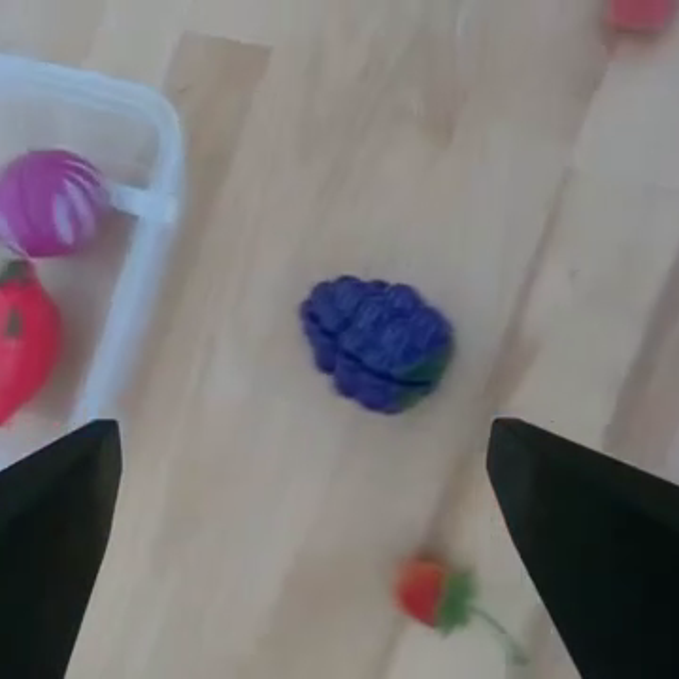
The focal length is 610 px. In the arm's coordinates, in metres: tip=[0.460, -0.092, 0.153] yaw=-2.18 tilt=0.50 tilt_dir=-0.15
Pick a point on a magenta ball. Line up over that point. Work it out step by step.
Magenta ball: pixel (46, 197)
Spot straight below the gripper: (366, 422)
Offset right in the image ~ -0.129 m
Offset up in the image ~ 0.095 m
Image right, in the arm's axes = (cos(yaw), sin(yaw)) = (cos(-2.18), sin(-2.18)) = (-0.572, -0.820)
Image up, in the arm's axes = (-sin(yaw), cos(yaw)) = (0.820, -0.572)
Move = offset right * image right + offset up * image up = -0.129 * (-0.572, -0.820) + 0.095 * (0.820, -0.572) = (0.152, 0.051) m
Goal = tip + move = (0.460, -0.092) + (0.152, 0.051) = (0.612, -0.041) m
Distance to move = sqrt(0.152**2 + 0.051**2) = 0.160 m
Lined up already (within 0.02 m)? 0.160 >= 0.02, so no
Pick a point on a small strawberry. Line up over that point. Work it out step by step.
Small strawberry: pixel (434, 591)
Spot straight below the gripper: (366, 422)
Offset right in the image ~ 0.025 m
Offset up in the image ~ -0.064 m
Image right, in the arm's axes = (cos(yaw), sin(yaw)) = (cos(-2.18), sin(-2.18)) = (-0.572, -0.820)
Image up, in the arm's axes = (-sin(yaw), cos(yaw)) = (0.820, -0.572)
Move = offset right * image right + offset up * image up = 0.025 * (-0.572, -0.820) + (-0.064) * (0.820, -0.572) = (-0.067, 0.016) m
Goal = tip + move = (0.460, -0.092) + (-0.067, 0.016) = (0.393, -0.076) m
Distance to move = sqrt((-0.067)**2 + 0.016**2) = 0.069 m
Lined up already (within 0.02 m)? 0.069 >= 0.02, so no
